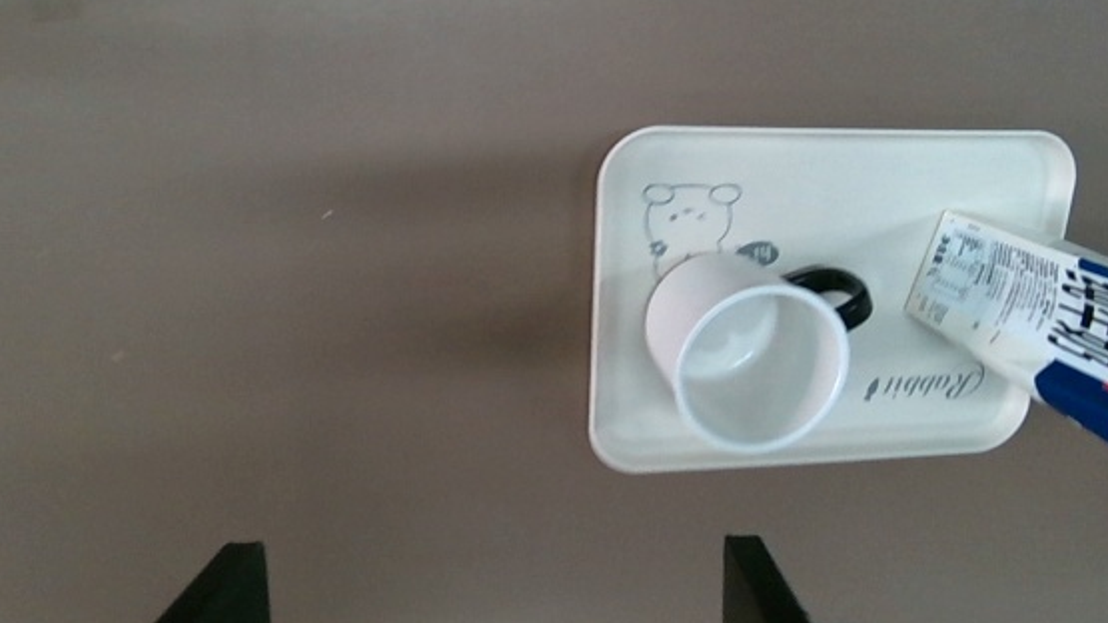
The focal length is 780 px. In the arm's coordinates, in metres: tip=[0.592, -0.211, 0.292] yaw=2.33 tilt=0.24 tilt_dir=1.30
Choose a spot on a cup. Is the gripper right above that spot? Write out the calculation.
Cup: at (763, 364)
Where the gripper would land: (464, 225)
Error right in the picture ≈ 0.183 m
Error up in the picture ≈ -0.099 m
Picture right, in the arm's axes = (cos(yaw), sin(yaw)) = (cos(2.33), sin(2.33)) = (-0.688, 0.725)
Picture up, in the arm's axes = (-sin(yaw), cos(yaw)) = (-0.725, -0.688)
Move = error right × picture right + error up × picture up = 0.183 × (-0.688, 0.725) + (-0.099) × (-0.725, -0.688) = (-0.054, 0.201) m
Goal = tip + move = (0.592, -0.211) + (-0.054, 0.201) = (0.538, -0.010) m
Distance to move = √((-0.054)² + 0.201²) = 0.208 m
Lined up (within 0.02 m)? 0.208 ≥ 0.02, so no
